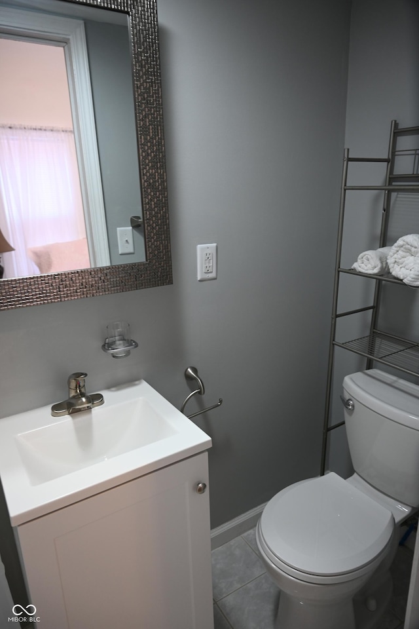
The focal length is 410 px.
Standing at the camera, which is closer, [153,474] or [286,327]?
[153,474]

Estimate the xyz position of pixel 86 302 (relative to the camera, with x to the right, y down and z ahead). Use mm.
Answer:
(-375, -37, 1259)

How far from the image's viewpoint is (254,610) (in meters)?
1.53

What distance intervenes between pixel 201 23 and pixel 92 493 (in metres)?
1.38

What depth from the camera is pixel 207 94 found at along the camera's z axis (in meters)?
1.35

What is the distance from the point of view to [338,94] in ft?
5.46

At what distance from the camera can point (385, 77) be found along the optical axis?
1.54 meters

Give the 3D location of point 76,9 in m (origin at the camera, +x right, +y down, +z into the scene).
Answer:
(-0.35, -0.79, 1.07)

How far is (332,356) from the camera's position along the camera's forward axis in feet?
5.54

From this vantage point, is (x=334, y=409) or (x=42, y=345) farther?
(x=334, y=409)

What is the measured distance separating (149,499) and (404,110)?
1554mm

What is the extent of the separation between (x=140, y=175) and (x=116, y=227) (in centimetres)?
16

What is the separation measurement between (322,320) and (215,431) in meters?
0.70

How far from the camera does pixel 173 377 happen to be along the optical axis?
59.1 inches

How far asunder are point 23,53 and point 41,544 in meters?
1.16

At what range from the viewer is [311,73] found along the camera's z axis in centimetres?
157

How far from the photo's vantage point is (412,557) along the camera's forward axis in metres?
1.72

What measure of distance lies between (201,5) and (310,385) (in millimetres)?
1527

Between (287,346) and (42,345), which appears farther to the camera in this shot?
(287,346)

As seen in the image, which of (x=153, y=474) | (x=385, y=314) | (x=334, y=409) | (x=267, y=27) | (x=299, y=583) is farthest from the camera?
(x=334, y=409)

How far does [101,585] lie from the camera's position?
984 millimetres

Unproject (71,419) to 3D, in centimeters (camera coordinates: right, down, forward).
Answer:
(-40, 30, 118)

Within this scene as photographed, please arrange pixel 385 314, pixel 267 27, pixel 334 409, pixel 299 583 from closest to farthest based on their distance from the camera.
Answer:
pixel 299 583
pixel 267 27
pixel 385 314
pixel 334 409
